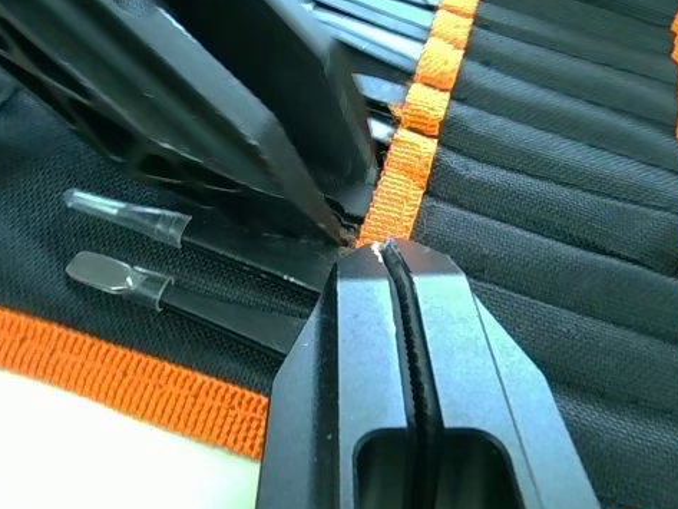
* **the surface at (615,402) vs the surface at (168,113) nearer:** The surface at (168,113)
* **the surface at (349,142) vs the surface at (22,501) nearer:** The surface at (22,501)
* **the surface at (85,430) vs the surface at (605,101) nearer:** The surface at (85,430)
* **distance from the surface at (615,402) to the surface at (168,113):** 9.6 cm
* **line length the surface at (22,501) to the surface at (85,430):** 1.4 cm
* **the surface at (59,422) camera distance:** 10.1 cm
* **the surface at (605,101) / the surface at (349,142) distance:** 7.9 cm
